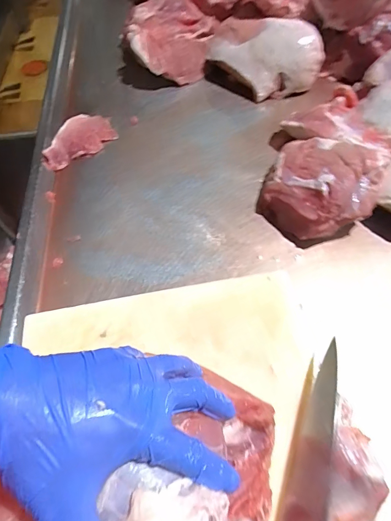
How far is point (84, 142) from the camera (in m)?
0.71
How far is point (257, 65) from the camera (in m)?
0.74
